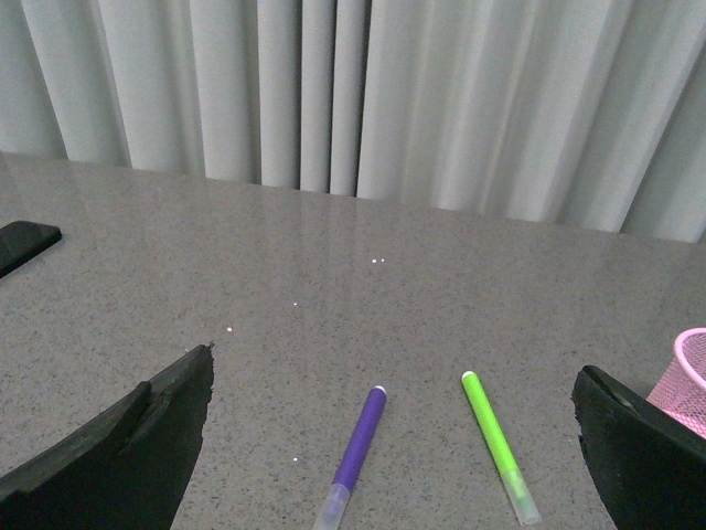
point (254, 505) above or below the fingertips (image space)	below
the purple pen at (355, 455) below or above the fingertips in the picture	below
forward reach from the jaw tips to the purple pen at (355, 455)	13.3 cm
